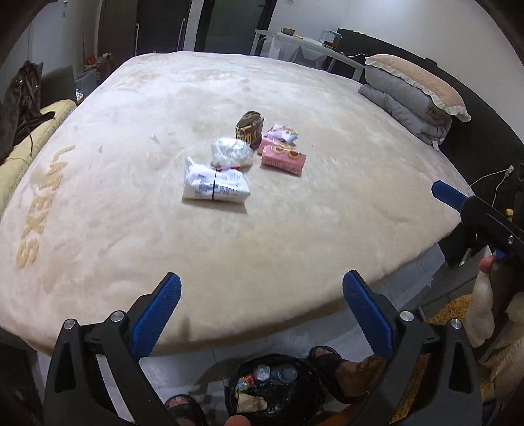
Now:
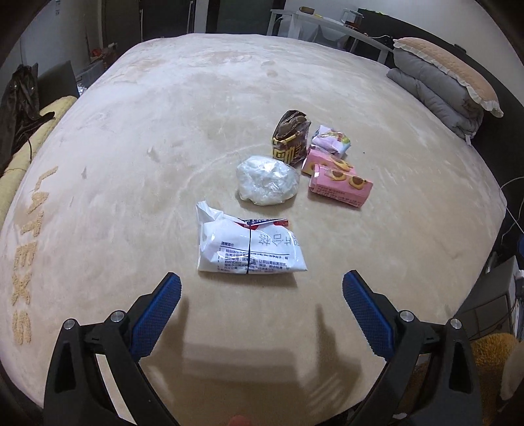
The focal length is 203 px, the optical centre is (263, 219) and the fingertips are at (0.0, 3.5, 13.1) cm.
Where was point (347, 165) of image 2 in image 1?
[291, 147]
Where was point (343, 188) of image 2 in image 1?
[283, 159]
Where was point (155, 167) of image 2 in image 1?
[156, 146]
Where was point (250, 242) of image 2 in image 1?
[215, 176]
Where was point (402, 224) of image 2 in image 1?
[339, 190]
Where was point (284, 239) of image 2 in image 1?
[236, 176]
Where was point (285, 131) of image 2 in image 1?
[244, 122]
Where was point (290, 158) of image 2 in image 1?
[248, 142]
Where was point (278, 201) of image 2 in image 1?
[237, 164]
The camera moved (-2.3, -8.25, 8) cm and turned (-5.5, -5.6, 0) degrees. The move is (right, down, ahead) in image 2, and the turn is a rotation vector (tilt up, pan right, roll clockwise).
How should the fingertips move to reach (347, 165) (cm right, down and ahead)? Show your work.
In image 1: (291, 147)
Lens distortion: small
With the camera's turn undone = (291, 147) rotated by (5.5, 5.6, 0) degrees = (313, 123)
Shift in y = 123 - 165 = -42 px
Pixels from centre = 123 - 219 = -96 px
Depth = (focal length · move down - pixels from centre · move ahead) / shift = (203 · (-8.25) - (-96) · 8) / (-42) = (-1674.75 - (-768)) / (-42) = -906.75 / (-42) = 21.6 cm
Right of the camera ≈ 9.8 cm
Down from the camera ≈ -6.2 cm
From the fingertips = (right, down, depth) - fingertips = (9.8, -6.2, 21.6) - (0.0, 3.5, 13.1) = (9.8, -9.7, 8.5) cm
If I closed now, would that point be between the fingertips? no
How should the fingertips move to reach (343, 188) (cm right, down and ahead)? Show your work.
In image 1: (283, 159)
Lens distortion: small
With the camera's turn undone = (283, 159) rotated by (5.5, 5.6, 0) degrees = (304, 136)
Shift in y = 136 - 188 = -52 px
Pixels from centre = 136 - 219 = -83 px
Depth = (focal length · move down - pixels from centre · move ahead) / shift = (203 · (-8.25) - (-83) · 8) / (-52) = (-1674.75 - (-664)) / (-52) = -1010.75 / (-52) = 19.4 cm
Right of the camera ≈ 8.1 cm
Down from the camera ≈ -3.1 cm
From the fingertips = (right, down, depth) - fingertips = (8.1, -3.1, 19.4) - (0.0, 3.5, 13.1) = (8.1, -6.6, 6.3) cm
If I closed now, would that point be between the fingertips? no
